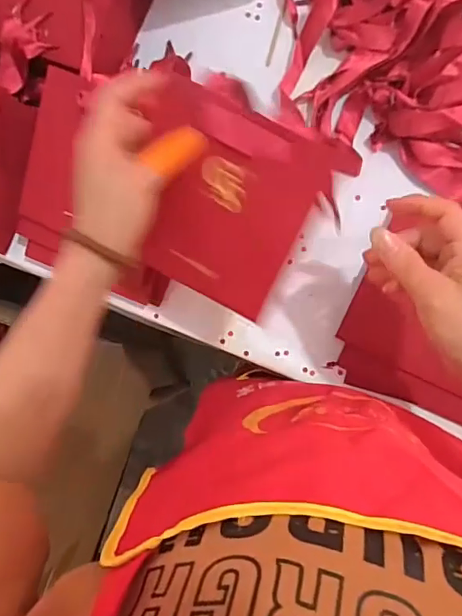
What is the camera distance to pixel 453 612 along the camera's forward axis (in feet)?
0.525

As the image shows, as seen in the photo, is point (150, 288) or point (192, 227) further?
point (150, 288)

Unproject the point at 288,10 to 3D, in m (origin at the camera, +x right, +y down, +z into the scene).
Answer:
(0.056, -0.293, 0.477)

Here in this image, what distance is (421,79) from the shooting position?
42.3 cm

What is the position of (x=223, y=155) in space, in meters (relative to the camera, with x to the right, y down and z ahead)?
(-0.005, -0.106, 0.337)

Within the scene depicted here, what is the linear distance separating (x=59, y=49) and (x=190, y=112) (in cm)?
21.5

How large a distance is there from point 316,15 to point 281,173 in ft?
0.708

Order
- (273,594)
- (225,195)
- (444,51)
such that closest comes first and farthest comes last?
(273,594)
(225,195)
(444,51)

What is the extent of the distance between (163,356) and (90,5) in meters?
0.928

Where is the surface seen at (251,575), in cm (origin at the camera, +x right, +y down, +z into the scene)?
(0.7, 9.0, 16.4)

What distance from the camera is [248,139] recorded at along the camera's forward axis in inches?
12.84

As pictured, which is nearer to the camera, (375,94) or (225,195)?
(225,195)

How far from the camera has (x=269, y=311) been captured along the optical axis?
0.469 metres

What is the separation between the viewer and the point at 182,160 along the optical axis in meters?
0.330

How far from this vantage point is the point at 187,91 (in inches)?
12.87

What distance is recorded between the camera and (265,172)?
332 mm

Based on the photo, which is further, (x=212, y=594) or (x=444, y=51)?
(x=444, y=51)

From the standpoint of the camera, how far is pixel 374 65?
0.444m

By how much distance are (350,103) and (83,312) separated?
0.319m

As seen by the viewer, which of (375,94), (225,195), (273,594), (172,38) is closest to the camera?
(273,594)

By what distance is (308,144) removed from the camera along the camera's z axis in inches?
12.57

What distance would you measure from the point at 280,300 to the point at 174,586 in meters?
0.321

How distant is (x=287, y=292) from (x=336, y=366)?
0.083m
